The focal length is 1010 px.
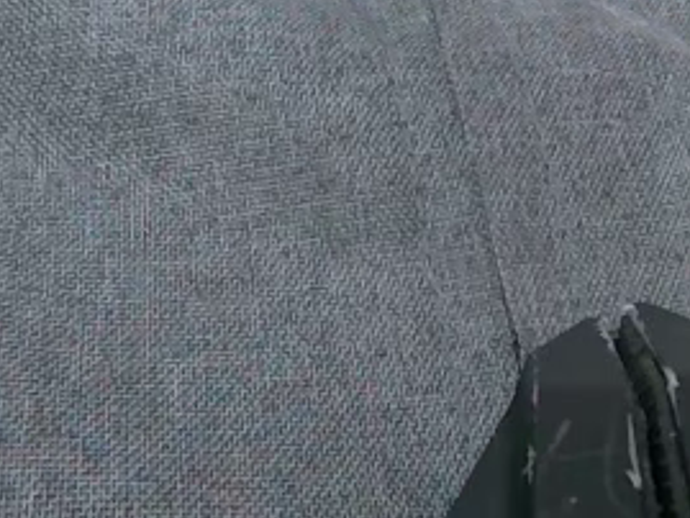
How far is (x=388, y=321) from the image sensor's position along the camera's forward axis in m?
0.102

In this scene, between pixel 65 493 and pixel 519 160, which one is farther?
pixel 519 160

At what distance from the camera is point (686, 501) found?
61 millimetres

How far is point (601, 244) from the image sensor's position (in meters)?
0.108

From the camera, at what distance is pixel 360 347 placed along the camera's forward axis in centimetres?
10.0

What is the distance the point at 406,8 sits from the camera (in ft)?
0.440

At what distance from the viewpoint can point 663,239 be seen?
0.108 metres

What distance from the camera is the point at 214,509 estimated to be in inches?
3.47

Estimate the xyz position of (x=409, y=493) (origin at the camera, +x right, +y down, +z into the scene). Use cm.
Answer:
(0.6, 2.1, 9.0)

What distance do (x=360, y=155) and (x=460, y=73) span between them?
0.063 ft

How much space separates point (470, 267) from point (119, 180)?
0.126 ft

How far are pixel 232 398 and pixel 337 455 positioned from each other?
11 mm

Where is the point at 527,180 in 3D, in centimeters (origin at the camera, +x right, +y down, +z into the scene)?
(2.1, -0.9, 11.4)

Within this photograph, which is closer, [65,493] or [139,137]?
[65,493]

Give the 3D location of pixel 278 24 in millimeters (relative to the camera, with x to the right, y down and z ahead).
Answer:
(-8, -29, 130)

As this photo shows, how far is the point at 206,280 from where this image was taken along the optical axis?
0.105 metres

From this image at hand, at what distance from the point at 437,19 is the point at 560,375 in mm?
70

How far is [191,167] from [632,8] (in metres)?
0.064

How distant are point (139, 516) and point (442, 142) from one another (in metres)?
0.055

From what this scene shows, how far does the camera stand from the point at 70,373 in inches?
3.83
